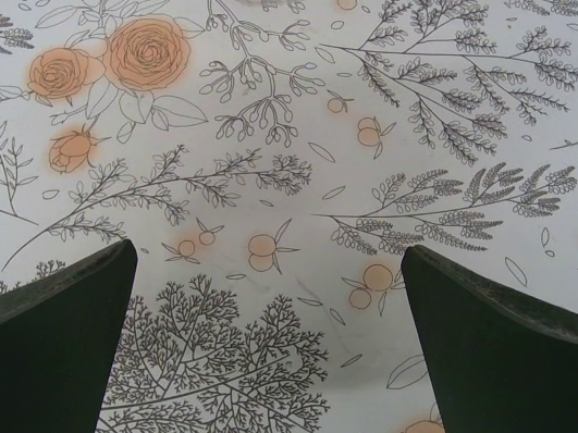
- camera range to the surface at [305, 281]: 17 cm
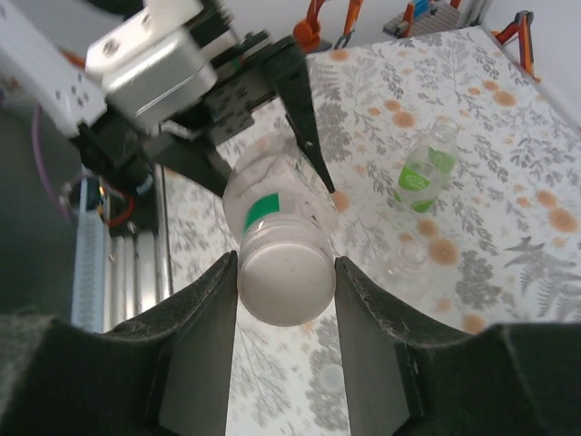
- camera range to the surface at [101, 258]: 51 cm
